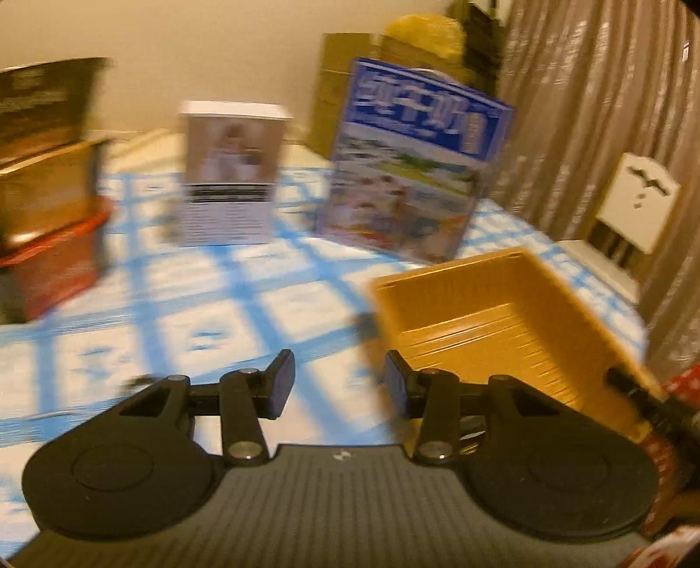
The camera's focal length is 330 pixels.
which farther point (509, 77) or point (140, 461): point (509, 77)
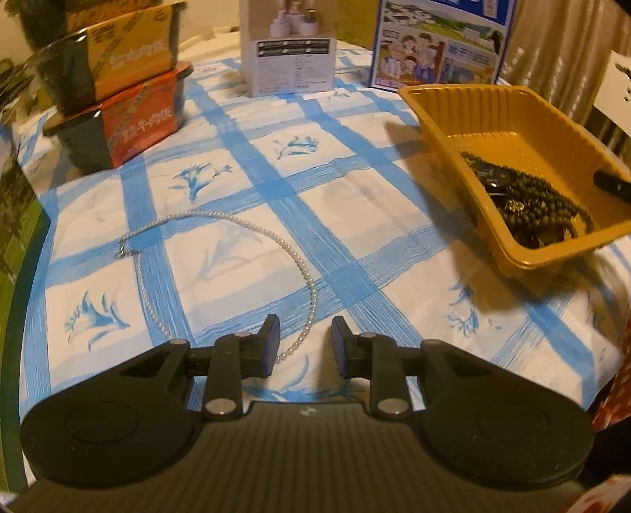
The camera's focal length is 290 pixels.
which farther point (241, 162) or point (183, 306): point (241, 162)
